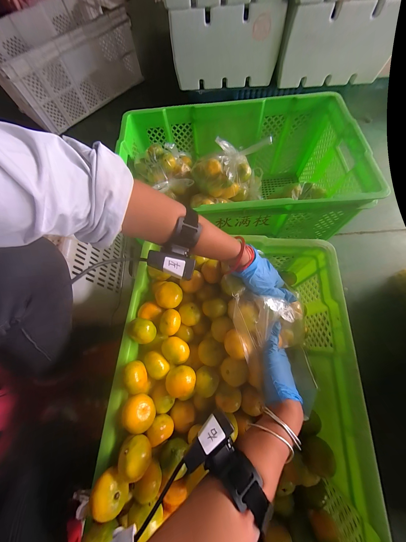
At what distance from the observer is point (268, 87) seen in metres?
0.819

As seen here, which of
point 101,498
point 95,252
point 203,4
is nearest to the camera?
point 101,498

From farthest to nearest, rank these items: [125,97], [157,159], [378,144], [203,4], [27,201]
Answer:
[125,97], [378,144], [203,4], [157,159], [27,201]

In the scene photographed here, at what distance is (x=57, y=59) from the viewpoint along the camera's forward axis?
761 mm

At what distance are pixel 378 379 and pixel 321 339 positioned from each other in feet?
1.459

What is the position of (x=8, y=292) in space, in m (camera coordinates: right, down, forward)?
(-0.247, 0.027, 0.243)

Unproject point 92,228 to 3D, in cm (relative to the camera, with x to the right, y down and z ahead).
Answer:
(-13.0, -4.9, 22.5)

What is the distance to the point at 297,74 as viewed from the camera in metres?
0.763

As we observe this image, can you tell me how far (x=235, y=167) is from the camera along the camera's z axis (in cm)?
55.0

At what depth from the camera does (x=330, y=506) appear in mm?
346

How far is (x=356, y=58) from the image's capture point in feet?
2.327

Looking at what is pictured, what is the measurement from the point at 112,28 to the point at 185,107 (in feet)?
2.328

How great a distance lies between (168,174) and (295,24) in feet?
2.193

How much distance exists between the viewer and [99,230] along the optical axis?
22.6 cm

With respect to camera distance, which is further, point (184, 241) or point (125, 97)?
point (125, 97)

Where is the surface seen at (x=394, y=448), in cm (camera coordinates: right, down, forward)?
(54.0, 50.1, 54.1)

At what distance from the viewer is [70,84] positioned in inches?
33.77

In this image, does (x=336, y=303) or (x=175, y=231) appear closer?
(x=175, y=231)

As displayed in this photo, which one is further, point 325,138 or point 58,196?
point 325,138

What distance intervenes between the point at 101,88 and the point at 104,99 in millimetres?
45

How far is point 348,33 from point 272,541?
1.358 m

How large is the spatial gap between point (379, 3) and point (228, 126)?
0.589 meters

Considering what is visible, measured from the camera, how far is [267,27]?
67.1 centimetres
